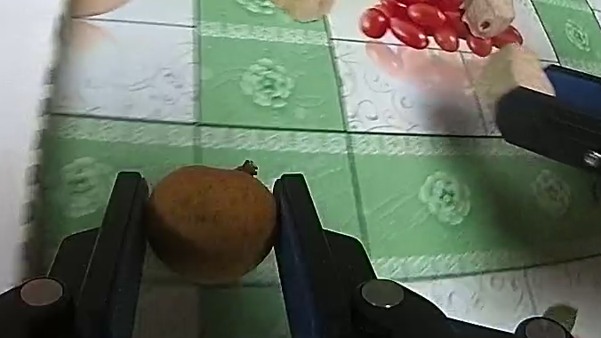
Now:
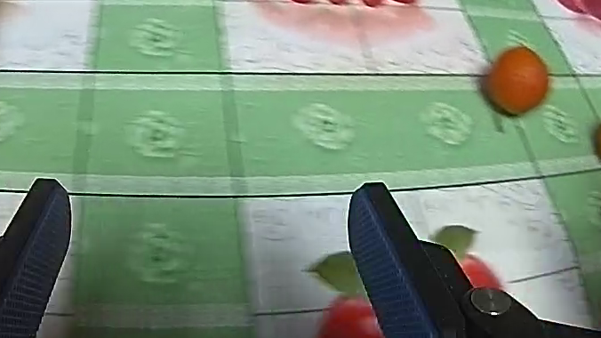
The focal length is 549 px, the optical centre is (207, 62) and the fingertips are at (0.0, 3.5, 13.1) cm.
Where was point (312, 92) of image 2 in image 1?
[432, 157]
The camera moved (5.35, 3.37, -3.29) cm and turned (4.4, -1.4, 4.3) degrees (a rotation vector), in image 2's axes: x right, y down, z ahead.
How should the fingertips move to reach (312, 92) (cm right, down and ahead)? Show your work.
Match in image 1: (432, 157)
Lens distortion: too large to triangulate
Estimated depth ≈ 23.1 cm
Right of the camera = (x − centre x) × depth / focal length = (312 − 207) × 23.1 / 549 = 4.4 cm
Down from the camera = (y − centre y) × depth / focal length = (92 − 62) × 23.1 / 549 = 1.3 cm
Offset = (right, down, depth) − fingertips = (4.4, 1.3, 23.1) − (0.0, 3.5, 13.1) = (4.4, -2.2, 10.0) cm
If I closed now, would that point be between the fingertips? no
